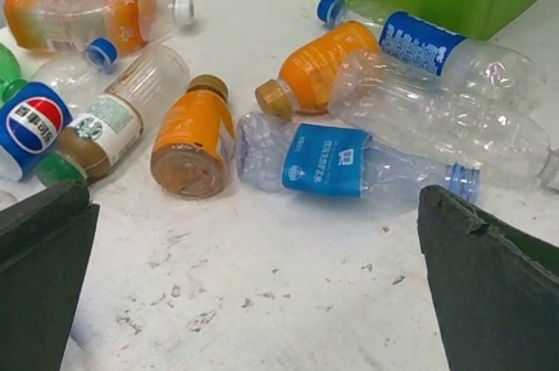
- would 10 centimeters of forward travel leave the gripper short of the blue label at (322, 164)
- Yes.
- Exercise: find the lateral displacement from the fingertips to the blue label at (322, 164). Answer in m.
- 0.044 meters to the right.
